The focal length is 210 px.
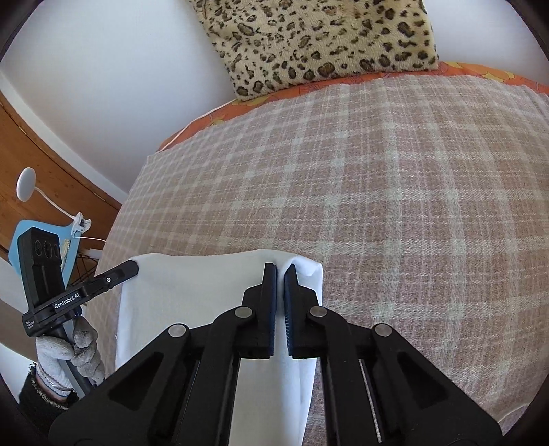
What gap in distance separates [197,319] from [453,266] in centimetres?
18.3

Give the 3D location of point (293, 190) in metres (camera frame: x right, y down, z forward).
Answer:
(0.015, -0.023, 0.182)

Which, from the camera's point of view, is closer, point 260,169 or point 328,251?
point 328,251

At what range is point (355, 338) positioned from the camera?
6.3 cm

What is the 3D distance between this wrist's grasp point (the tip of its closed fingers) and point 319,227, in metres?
0.05

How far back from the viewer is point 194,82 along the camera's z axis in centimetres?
43.6

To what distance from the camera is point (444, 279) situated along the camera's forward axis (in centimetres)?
9.0

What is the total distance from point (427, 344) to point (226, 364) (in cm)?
10.5

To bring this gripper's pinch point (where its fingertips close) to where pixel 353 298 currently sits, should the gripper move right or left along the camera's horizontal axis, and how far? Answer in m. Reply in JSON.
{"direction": "right", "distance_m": 0.046}

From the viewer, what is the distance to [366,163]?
158 mm

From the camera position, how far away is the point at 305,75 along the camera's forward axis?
267mm

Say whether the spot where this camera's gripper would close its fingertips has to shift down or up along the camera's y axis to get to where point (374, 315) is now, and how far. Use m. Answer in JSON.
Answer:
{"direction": "down", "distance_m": 0.020}

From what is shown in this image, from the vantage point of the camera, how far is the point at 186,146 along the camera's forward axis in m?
0.38

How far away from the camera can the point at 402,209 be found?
0.12m

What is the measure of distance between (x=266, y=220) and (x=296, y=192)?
0.03 metres

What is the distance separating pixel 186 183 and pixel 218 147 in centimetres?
7.1

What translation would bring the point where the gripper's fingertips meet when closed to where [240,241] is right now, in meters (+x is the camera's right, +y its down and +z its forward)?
(-0.032, -0.015, 0.051)

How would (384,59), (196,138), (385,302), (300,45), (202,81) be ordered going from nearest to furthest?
(385,302) → (384,59) → (300,45) → (196,138) → (202,81)

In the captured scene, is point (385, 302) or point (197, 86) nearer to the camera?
point (385, 302)

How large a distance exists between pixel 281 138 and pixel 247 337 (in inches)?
8.31

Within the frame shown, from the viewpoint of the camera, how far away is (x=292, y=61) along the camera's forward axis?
262mm

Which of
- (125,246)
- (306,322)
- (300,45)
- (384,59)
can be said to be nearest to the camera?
(306,322)

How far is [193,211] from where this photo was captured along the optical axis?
9.47 inches

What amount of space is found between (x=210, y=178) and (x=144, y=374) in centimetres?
24.0

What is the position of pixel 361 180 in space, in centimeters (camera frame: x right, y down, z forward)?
(6.6, -2.9, 15.3)

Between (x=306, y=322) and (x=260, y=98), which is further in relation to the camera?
(x=260, y=98)

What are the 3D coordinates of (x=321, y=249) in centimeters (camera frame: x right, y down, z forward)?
(3.1, 2.2, 14.2)
